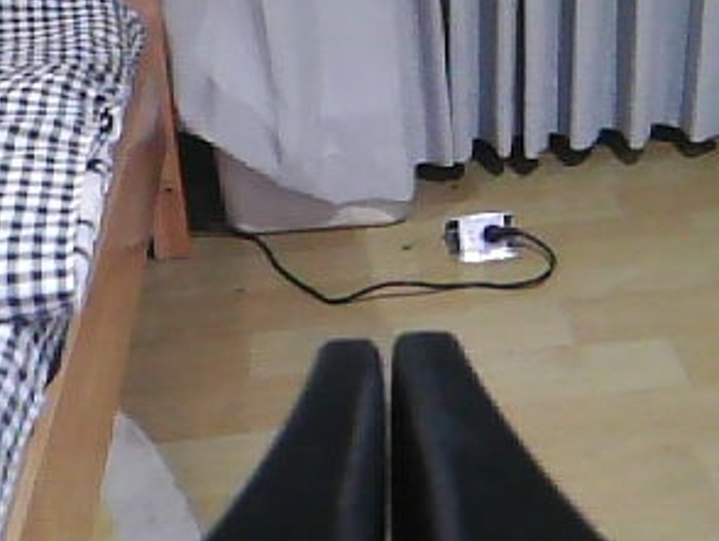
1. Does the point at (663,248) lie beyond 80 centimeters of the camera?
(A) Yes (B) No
A
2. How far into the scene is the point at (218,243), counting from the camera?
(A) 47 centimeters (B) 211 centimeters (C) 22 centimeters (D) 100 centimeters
B
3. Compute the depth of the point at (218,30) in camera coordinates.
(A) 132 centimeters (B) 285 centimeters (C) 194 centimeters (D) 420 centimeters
C
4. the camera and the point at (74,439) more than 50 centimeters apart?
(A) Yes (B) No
A
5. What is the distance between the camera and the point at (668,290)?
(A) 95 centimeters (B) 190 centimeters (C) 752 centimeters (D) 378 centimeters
B
